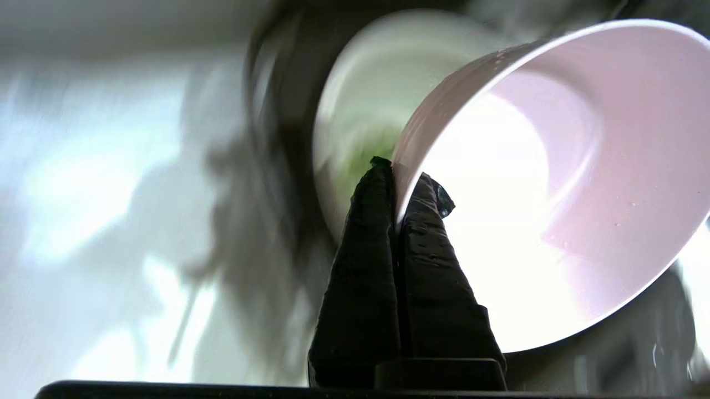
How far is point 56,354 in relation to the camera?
291mm

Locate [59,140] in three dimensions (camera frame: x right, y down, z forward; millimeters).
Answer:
(-266, -60, 325)

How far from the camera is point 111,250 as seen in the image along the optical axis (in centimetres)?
32.4

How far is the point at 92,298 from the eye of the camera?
0.310 meters

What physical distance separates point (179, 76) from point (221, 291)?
0.228m

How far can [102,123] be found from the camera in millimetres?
344

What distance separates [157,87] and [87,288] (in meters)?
0.206

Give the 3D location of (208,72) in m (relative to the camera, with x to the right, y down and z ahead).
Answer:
(-0.160, -0.146, 0.394)

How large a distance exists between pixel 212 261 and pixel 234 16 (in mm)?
245

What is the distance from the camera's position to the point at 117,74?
359 mm

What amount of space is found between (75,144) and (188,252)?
0.461ft

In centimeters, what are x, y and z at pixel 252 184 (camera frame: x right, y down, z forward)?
(-10.9, -2.4, 38.8)

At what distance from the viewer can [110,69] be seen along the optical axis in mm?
355

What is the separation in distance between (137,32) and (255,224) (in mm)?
210

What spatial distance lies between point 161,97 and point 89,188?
0.113m

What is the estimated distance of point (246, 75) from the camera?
1.331 feet

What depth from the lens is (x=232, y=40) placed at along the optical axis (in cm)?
38.9

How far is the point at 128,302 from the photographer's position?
12.52 inches
